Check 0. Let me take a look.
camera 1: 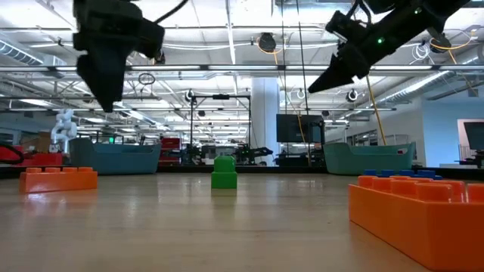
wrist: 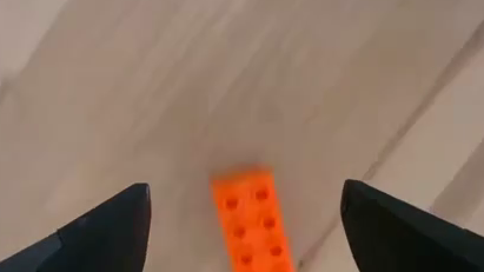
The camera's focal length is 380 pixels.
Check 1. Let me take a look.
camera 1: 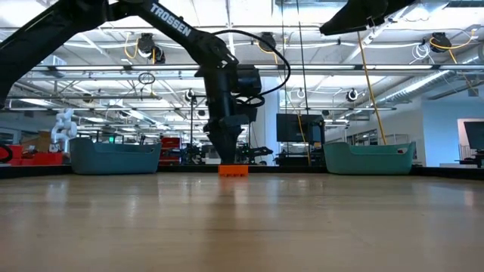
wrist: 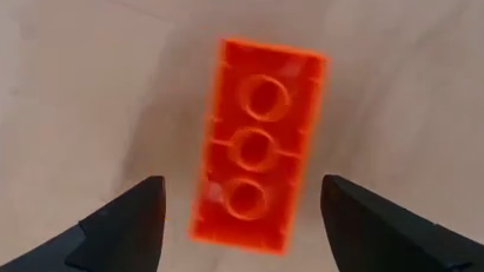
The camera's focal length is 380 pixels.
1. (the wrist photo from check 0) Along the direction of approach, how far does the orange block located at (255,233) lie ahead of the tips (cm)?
The orange block located at (255,233) is 7.0 cm ahead.
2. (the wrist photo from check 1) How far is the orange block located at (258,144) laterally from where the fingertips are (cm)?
Looks like 0.3 cm to the right.
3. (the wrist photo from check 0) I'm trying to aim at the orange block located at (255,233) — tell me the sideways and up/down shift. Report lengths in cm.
Adjust 1.2 cm to the right and 6.1 cm down.
